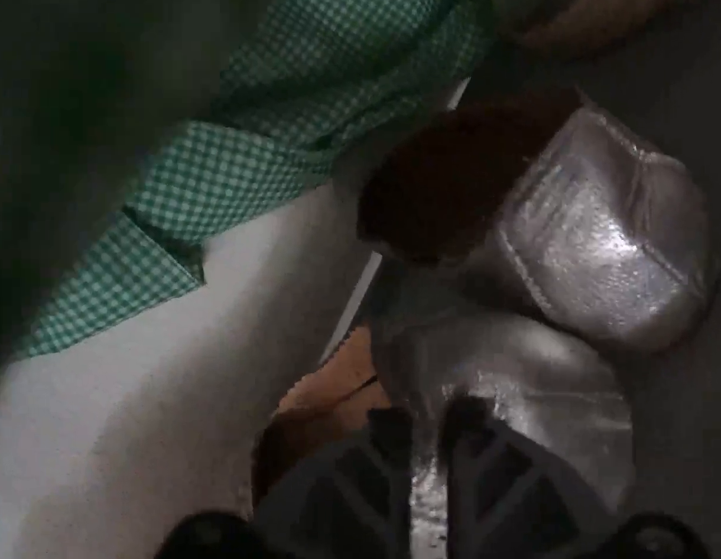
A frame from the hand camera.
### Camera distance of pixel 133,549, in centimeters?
34.0

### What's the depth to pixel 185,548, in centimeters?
7.9

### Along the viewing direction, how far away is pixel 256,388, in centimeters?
35.6

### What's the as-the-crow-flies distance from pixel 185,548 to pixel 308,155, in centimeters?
26.8

